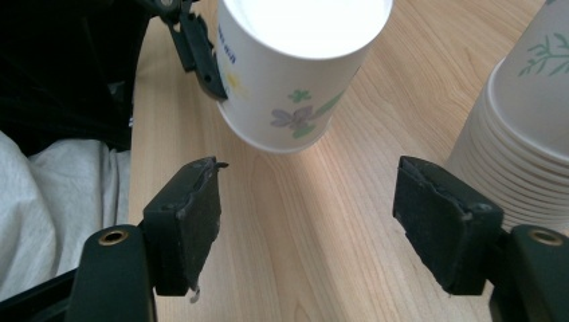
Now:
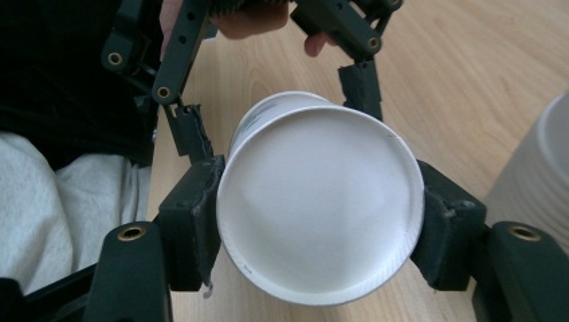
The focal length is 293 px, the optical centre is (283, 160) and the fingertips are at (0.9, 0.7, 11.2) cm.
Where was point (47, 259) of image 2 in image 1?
[30, 241]
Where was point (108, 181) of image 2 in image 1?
[85, 165]
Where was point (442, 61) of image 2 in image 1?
[411, 34]
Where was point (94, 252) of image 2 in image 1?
[78, 234]
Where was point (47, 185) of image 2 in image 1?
[19, 170]
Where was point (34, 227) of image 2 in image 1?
[9, 211]
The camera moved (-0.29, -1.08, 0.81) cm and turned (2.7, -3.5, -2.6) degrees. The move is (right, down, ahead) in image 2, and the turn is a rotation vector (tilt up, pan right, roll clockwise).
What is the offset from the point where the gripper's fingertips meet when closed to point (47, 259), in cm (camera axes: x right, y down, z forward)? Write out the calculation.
In image 1: (30, 241)
Lens distortion: small
Corrected for the turn = (30, 241) rotated by (-2.7, 3.5, 2.6) degrees = (53, 241)
Parallax in y = 241 − 259 = -18 px
Pixels from centre = 241 − 160 = 81 px
Depth = (focal length × move down − pixels from centre × move ahead) ÷ parallax = (293 × (-1.08) − 81 × 0.81) ÷ (-18) = (-316.44 − 65.61) ÷ (-18) = -382.05 ÷ (-18) = 21.2 cm
Right of the camera ≈ -17.3 cm
Down from the camera ≈ 7.3 cm
From the fingertips = (right, down, depth) − fingertips = (-17.3, 7.3, 21.2) − (0.9, 0.7, 11.2) = (-18.2, 6.6, 10.0) cm
Between the fingers? no
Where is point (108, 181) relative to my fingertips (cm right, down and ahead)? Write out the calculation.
In image 1: (85, 165)
Lens distortion: small
Corrected for the turn = (85, 165) rotated by (-2.7, 3.5, 2.6) degrees = (110, 170)
Parallax in y = 170 − 181 = -11 px
Pixels from centre = 170 − 160 = 10 px
Depth = (focal length × move down − pixels from centre × move ahead) ÷ parallax = (293 × (-1.08) − 10 × 0.81) ÷ (-11) = (-316.44 − 8.1) ÷ (-11) = -324.54 ÷ (-11) = 29.5 cm
Right of the camera ≈ -17.9 cm
Down from the camera ≈ 2.1 cm
From the fingertips = (right, down, depth) − fingertips = (-17.9, 2.1, 29.5) − (0.9, 0.7, 11.2) = (-18.8, 1.4, 18.3) cm
Between the fingers? no
